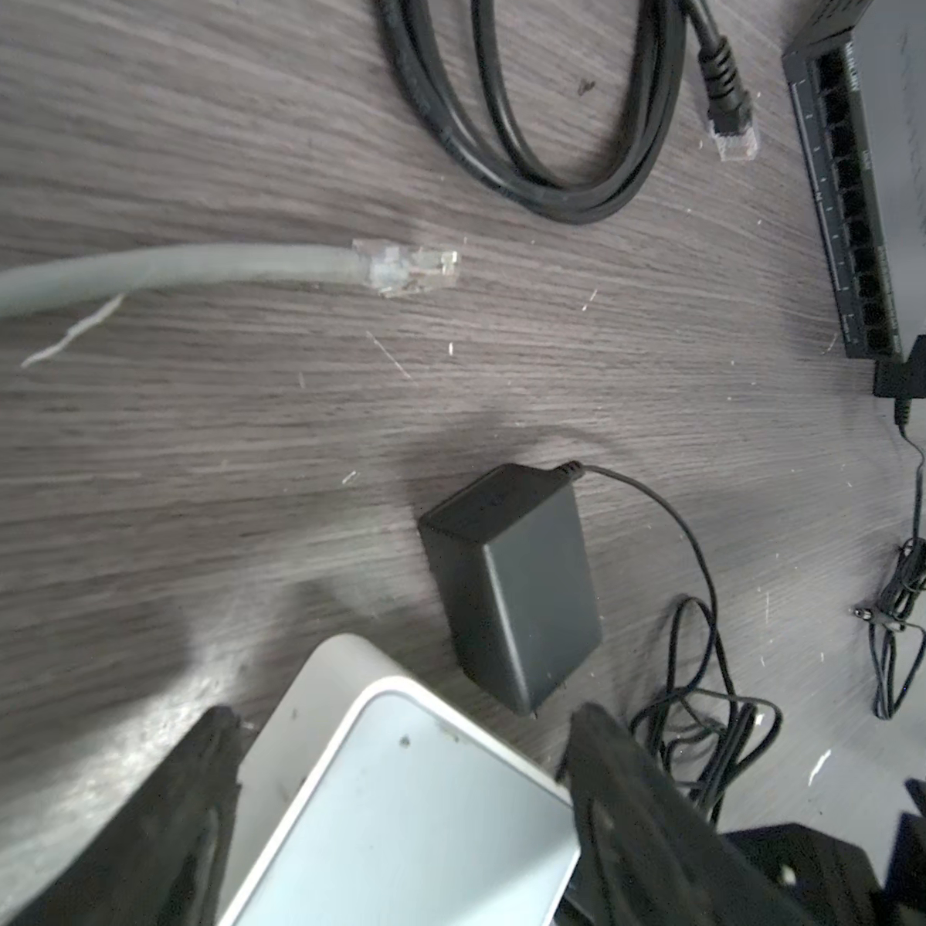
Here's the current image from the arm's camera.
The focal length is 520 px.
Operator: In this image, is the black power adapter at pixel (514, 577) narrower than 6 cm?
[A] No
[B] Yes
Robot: [B]
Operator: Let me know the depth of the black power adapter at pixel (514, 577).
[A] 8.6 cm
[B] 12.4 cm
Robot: [B]
